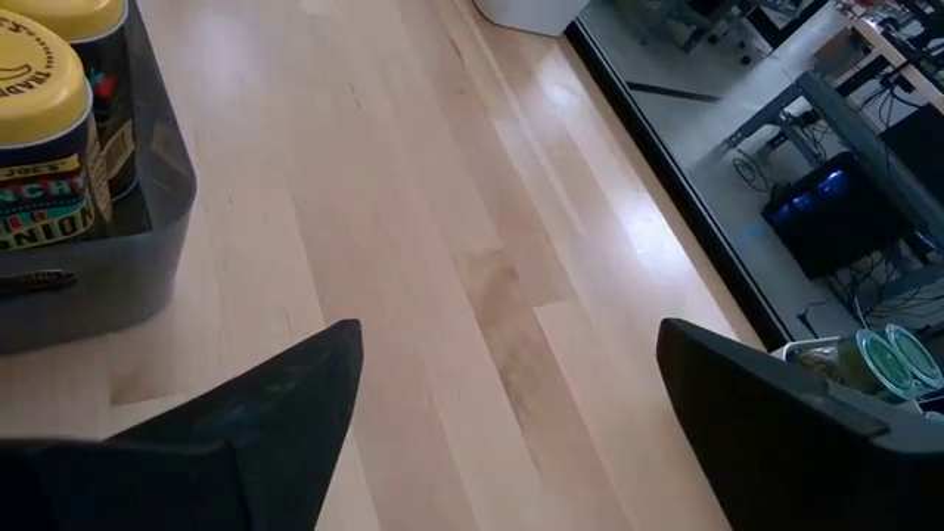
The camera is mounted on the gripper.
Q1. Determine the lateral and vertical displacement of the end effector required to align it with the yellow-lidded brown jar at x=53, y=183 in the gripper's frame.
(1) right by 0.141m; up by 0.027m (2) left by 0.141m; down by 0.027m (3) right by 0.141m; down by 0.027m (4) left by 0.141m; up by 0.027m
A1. 4

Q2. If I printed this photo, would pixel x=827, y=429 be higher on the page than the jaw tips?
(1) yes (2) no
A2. 2

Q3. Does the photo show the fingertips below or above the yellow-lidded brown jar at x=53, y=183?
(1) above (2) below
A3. 2

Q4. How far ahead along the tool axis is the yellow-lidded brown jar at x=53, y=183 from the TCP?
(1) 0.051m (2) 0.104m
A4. 1

